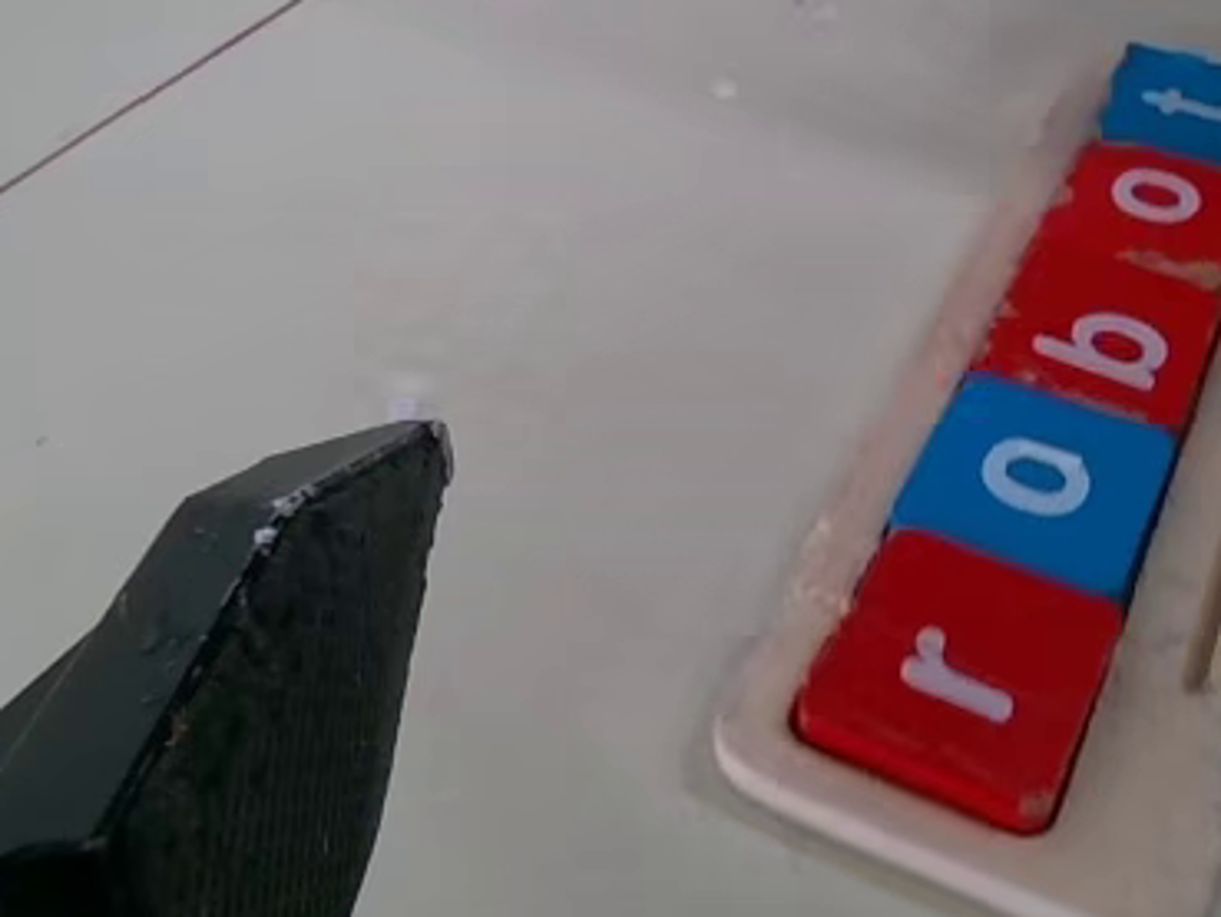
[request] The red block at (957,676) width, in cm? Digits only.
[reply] 3.1
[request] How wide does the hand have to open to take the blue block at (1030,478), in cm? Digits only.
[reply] 3.1
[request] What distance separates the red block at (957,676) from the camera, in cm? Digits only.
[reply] 15.5
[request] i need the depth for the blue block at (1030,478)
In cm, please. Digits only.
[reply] 17.5
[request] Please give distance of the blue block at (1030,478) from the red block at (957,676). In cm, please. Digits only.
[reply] 3.2
